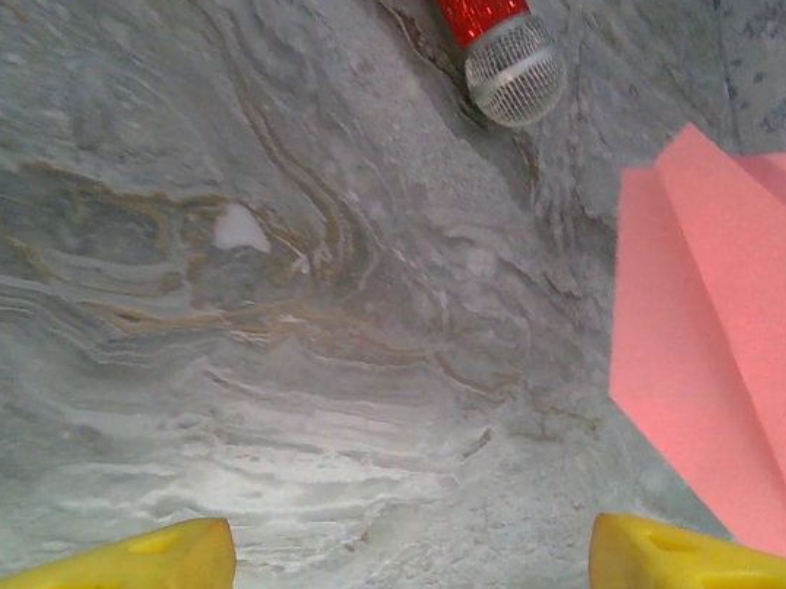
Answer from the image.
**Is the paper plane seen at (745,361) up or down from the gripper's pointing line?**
down

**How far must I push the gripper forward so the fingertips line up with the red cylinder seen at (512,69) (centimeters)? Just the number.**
23.5

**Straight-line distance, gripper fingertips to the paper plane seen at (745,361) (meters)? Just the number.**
0.176

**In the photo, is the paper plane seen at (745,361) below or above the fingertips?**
above

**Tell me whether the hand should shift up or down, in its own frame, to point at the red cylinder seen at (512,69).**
up

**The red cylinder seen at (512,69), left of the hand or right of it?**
right

